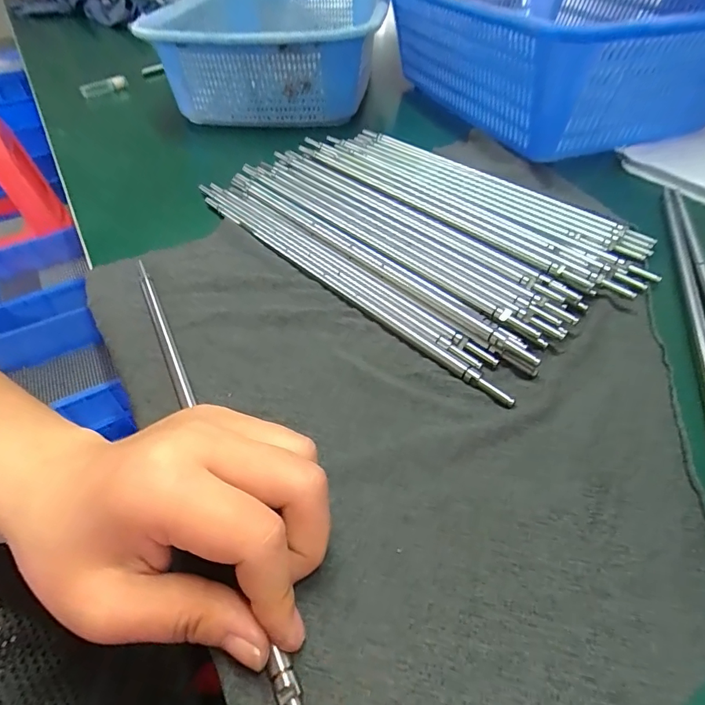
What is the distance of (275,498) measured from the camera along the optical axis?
144 millimetres

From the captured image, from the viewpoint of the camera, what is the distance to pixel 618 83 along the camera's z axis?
13.88 inches

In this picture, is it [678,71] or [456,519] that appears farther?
[678,71]

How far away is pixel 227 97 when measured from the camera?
0.424 meters

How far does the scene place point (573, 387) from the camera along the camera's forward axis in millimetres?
217

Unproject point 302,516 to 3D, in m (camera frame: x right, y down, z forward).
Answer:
(-0.017, 0.055, 0.146)

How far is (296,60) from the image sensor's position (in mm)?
390

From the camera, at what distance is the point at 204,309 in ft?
0.874

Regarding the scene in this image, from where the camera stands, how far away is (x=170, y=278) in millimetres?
287

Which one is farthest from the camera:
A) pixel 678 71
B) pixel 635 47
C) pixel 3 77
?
pixel 3 77

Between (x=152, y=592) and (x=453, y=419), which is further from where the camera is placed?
(x=453, y=419)

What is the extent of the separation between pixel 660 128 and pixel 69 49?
3.130 feet

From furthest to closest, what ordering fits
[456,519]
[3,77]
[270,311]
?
[3,77] → [270,311] → [456,519]

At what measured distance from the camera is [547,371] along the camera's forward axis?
225mm

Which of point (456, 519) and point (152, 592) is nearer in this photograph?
point (152, 592)

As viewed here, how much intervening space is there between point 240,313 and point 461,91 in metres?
0.340

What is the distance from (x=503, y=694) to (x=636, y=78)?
429mm

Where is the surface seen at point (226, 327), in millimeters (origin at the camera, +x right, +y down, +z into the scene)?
(-74, -15, 256)

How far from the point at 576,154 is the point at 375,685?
1.403 ft

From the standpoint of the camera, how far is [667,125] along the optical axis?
0.419 meters

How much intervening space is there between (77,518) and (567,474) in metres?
0.187

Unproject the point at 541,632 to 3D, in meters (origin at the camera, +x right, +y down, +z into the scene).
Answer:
(0.064, 0.095, 0.149)

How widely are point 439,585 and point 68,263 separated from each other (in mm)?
1375
